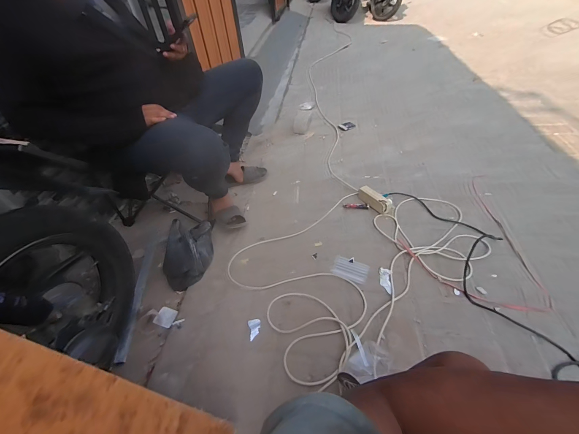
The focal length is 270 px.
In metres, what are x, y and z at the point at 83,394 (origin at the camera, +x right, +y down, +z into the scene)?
(-0.278, 0.239, 0.361)

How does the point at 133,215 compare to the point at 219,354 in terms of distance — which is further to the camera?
the point at 133,215

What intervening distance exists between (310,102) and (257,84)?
0.985 m

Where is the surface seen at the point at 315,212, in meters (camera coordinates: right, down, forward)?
(0.116, -0.020, 1.218)

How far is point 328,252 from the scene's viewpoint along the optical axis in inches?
41.09

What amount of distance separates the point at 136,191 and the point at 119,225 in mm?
291

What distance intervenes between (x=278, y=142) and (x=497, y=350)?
141.3 centimetres

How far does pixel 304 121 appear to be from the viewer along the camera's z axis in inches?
68.53

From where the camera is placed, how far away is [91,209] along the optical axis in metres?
1.126

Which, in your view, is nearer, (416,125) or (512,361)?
(512,361)

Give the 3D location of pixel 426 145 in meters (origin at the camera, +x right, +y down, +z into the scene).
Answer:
(0.849, -0.448, 1.661)

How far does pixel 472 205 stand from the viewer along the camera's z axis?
1182mm

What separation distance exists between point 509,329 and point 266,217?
936 mm

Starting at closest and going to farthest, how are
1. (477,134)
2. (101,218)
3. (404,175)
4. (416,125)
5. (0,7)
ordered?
(0,7), (101,218), (404,175), (477,134), (416,125)

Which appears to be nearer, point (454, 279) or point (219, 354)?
point (219, 354)

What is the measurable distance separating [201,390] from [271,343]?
0.225 metres

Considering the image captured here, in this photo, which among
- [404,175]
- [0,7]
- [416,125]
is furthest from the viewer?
[416,125]

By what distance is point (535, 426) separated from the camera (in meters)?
0.230

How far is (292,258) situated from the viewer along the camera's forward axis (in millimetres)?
1037

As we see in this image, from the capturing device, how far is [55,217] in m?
0.629

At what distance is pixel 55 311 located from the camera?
565 millimetres

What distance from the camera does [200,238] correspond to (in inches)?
37.33

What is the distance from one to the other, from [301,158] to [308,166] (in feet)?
0.327
